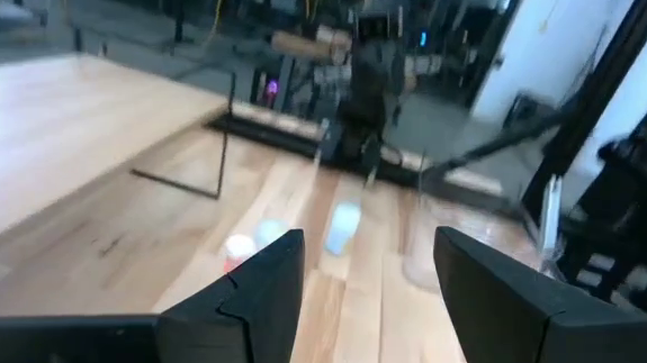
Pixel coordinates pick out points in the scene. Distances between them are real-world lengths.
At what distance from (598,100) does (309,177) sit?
481 mm

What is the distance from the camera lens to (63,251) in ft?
1.232

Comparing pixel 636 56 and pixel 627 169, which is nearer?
pixel 636 56

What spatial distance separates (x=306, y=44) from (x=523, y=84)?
2.342 m

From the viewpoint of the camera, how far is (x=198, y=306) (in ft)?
0.204

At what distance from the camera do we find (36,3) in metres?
3.338

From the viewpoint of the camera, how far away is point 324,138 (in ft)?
2.317

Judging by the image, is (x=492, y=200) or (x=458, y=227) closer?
(x=458, y=227)

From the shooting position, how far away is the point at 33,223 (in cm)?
20.9

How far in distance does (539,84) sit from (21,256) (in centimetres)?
379.6

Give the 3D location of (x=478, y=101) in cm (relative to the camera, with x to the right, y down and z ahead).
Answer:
(149.1, -76.6, 344.1)

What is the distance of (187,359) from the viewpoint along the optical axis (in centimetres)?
4.2

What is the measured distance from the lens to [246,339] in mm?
60

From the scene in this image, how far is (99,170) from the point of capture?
0.258 m

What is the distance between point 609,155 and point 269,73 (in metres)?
2.460

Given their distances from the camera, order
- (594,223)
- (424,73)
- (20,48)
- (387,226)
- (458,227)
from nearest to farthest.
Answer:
(424,73)
(387,226)
(458,227)
(594,223)
(20,48)

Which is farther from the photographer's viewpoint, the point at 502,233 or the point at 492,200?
the point at 492,200

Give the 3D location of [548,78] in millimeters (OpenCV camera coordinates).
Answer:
(2035, -935, 3205)

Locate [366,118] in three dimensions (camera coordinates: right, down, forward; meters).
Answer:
(0.077, -0.113, 0.656)

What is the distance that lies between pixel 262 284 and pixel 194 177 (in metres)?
0.518

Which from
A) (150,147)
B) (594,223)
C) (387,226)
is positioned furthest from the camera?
(594,223)

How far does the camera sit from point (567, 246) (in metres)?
0.682

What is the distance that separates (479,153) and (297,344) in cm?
48.1
